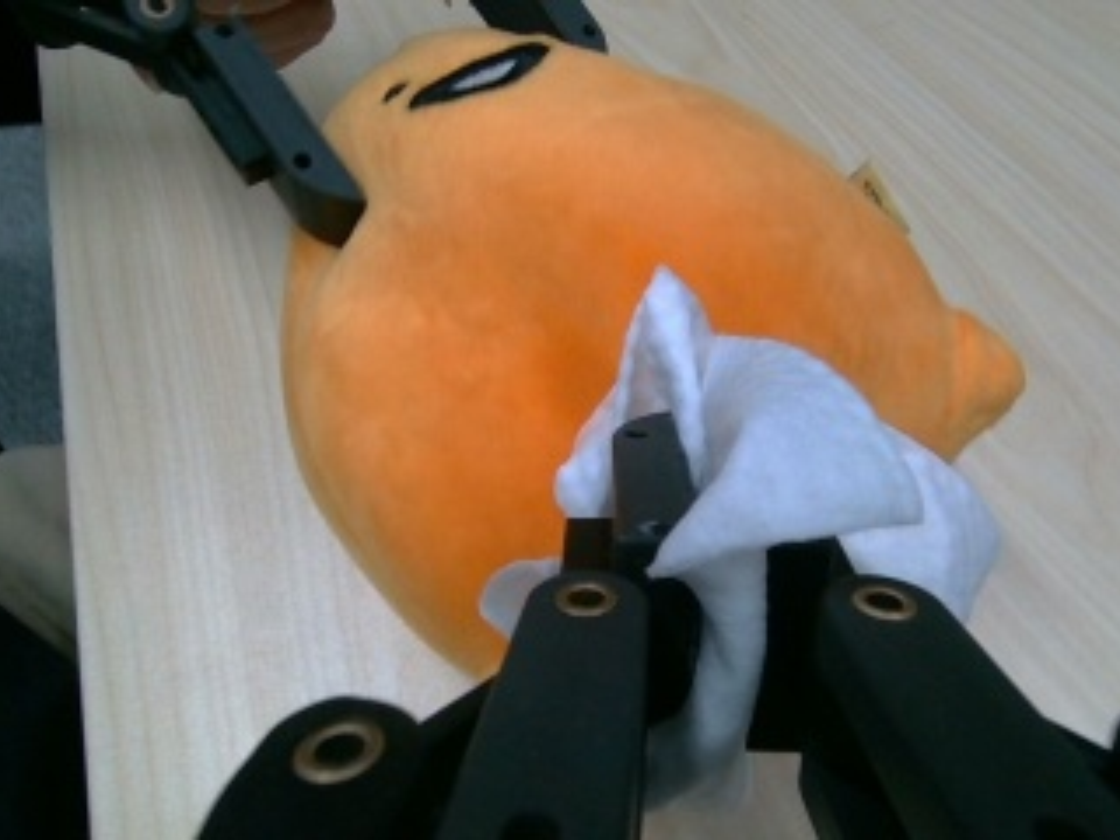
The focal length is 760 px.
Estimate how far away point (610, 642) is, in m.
0.063
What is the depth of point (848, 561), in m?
0.080
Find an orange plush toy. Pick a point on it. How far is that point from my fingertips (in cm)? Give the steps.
Where the fingertips would meet: pixel (672, 463), depth ≈ 11.2 cm
Orange plush toy: pixel (558, 169), depth ≈ 13.0 cm
Ahead = object depth - fingertip depth = 13.0 - 11.2 = 1.8 cm
Right of the fingertips ≈ -1.8 cm
Down from the fingertips ≈ -4.9 cm
Straight-line distance = √(ahead² + right² + down²) = √(1.8² + (-1.8)² + (-4.9)²) = 5.5 cm
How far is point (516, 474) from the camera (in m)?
0.109
